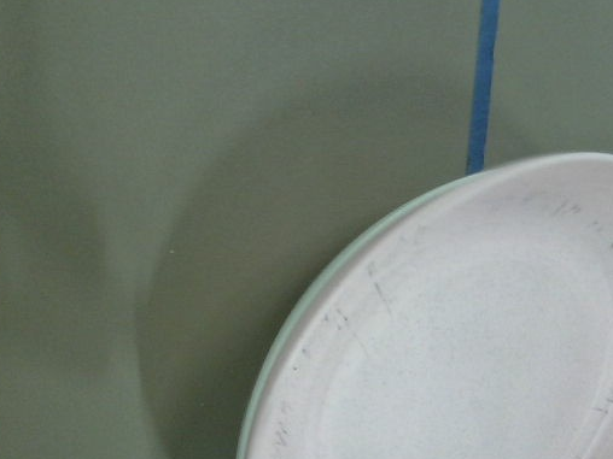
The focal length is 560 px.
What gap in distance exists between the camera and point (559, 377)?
0.900 feet

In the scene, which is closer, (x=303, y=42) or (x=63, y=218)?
(x=63, y=218)

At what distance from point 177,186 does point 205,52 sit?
0.154 feet

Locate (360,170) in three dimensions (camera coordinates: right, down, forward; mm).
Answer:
(21, -24, 226)

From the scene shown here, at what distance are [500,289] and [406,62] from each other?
0.106 metres

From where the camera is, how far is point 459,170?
24.7 centimetres

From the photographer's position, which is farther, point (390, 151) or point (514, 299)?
point (514, 299)

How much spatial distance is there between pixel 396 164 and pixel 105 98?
0.379 ft

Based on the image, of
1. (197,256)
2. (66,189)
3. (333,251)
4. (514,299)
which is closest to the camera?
(66,189)

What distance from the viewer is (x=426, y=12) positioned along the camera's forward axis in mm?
227

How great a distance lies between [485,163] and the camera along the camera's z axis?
0.829 feet

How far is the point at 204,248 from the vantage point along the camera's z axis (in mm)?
204

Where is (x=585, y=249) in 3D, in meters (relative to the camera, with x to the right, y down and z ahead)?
(0.126, 0.009, 0.257)

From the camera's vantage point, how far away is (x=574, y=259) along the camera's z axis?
0.259m

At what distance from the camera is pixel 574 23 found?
0.857 ft

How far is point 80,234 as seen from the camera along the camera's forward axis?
7.26 inches

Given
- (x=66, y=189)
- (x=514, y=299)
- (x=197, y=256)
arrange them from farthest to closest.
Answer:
(x=514, y=299) → (x=197, y=256) → (x=66, y=189)

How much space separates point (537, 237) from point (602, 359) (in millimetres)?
87

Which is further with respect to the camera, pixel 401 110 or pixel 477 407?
pixel 477 407

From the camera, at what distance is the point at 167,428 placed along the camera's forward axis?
0.209 meters

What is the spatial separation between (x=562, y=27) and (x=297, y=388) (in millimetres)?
199

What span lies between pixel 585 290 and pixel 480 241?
0.244 feet

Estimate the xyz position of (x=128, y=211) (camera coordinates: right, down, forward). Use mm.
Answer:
(-61, -6, 190)
